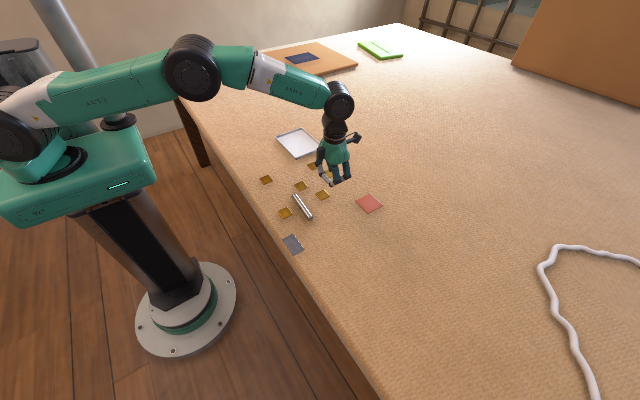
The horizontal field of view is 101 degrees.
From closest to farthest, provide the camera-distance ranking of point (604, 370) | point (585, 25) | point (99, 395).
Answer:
1. point (604, 370)
2. point (99, 395)
3. point (585, 25)

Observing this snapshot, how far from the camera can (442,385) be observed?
0.56 metres

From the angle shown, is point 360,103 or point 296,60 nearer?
point 360,103

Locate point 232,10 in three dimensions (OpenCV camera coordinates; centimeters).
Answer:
(-71.5, -154.8, 216.7)

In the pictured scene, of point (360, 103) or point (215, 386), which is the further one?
point (360, 103)

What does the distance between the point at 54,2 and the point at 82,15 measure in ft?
5.72

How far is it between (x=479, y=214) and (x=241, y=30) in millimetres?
2396

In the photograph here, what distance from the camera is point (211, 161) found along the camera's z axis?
2186 mm

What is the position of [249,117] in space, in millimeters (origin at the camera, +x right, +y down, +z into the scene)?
(-343, -401, 1289)

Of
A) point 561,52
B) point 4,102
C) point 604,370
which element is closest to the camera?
point 4,102

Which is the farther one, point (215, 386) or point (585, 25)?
point (585, 25)

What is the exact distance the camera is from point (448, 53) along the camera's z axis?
1.94 m

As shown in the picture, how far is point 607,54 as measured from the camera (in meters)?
1.40

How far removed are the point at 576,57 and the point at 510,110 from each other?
1.919 feet

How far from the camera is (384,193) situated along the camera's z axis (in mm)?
947

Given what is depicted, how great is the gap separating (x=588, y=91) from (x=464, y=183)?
1.29 m

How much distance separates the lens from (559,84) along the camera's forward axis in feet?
5.25

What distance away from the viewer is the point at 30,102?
18.83 inches

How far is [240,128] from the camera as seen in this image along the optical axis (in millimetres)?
1221

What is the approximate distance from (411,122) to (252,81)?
3.140 ft

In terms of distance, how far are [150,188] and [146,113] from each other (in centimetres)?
76.2

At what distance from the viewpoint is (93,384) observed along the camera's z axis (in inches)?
45.02

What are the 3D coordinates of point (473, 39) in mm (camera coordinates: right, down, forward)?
(1532, -1602, 2648)
